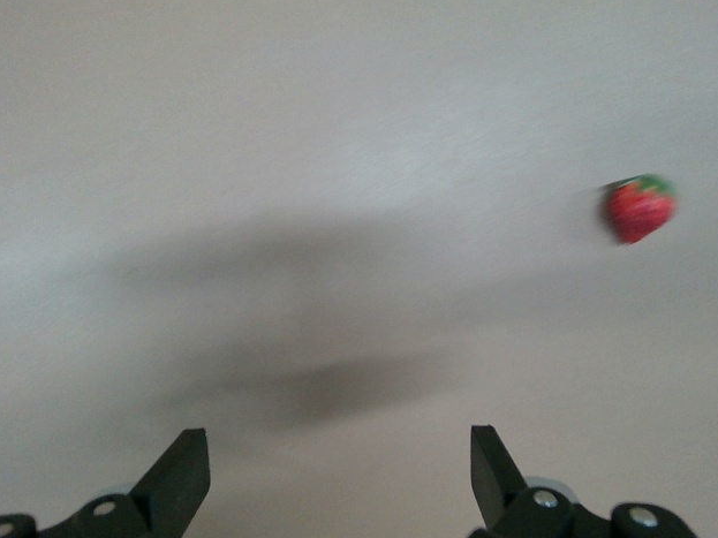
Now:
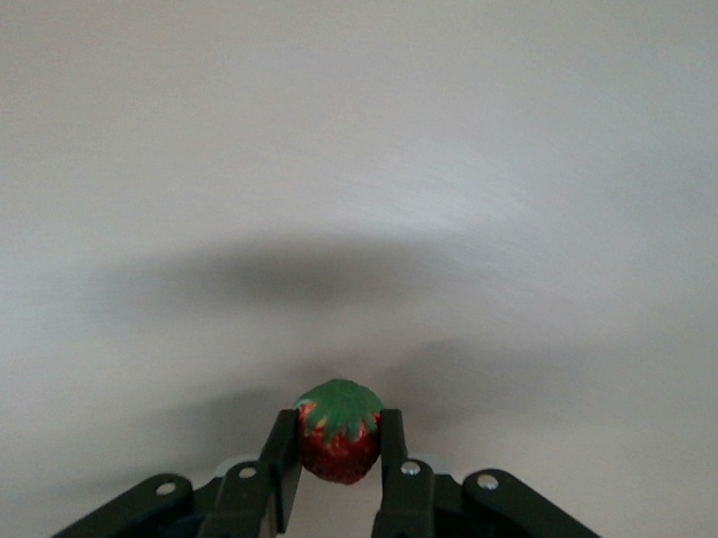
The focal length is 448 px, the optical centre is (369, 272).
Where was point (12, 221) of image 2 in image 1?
[278, 35]
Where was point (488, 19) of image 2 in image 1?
out of view
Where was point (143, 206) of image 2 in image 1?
[380, 17]
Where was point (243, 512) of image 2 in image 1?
on the gripper
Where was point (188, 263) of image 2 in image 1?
[416, 59]
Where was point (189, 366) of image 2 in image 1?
[419, 140]
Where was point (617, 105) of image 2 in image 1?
out of view
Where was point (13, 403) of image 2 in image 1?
[285, 180]
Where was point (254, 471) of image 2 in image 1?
on the gripper
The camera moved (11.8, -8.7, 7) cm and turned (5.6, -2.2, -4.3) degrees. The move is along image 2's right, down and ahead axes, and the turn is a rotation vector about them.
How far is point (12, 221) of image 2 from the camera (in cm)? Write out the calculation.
Match in image 1: (278, 35)
Lens distortion: small
Corrected for the turn = (278, 35) rotated by (-5.6, 2.2, 4.3) degrees = (315, 85)
Disparity in x = 315 - 12 = 303 px
Pixels from centre = 315 - 369 = -54 px
Depth = (focal length × move right - pixels from centre × move ahead) / disparity = (448 × 11.8 - (-54) × 7) / 303 = (5286.4 - (-378)) / 303 = 5664.4 / 303 = 18.7 cm
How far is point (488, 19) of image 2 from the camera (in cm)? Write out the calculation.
Match in image 1: out of view, so can't triangulate
Estimated depth ≈ 17.3 cm
